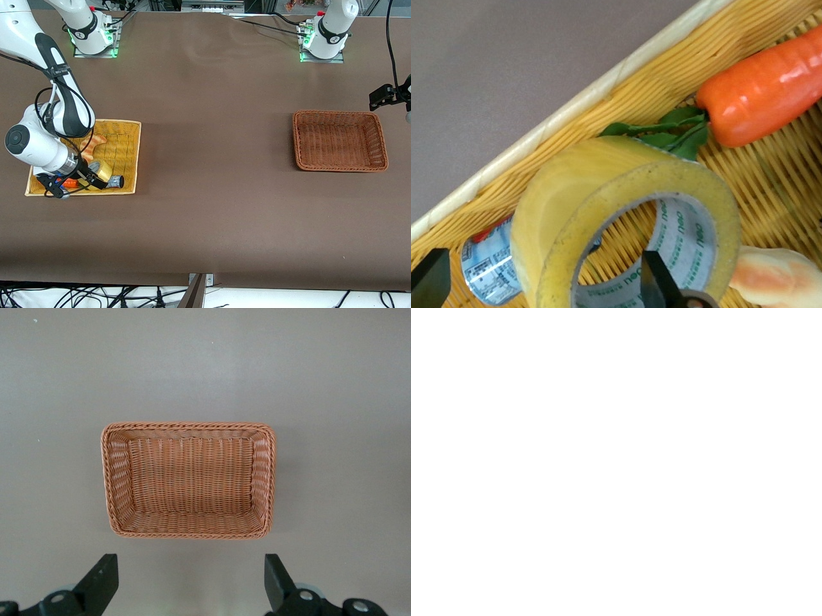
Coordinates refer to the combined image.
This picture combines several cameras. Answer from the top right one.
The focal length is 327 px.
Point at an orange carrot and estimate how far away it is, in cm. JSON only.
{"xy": [769, 96], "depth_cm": 15.9}
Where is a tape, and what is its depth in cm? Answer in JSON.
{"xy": [577, 213], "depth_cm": 12.9}
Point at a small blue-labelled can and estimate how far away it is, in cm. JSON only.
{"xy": [488, 268], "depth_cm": 18.9}
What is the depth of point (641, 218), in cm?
21.6
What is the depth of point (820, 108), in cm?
18.6
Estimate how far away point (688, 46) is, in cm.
14.7
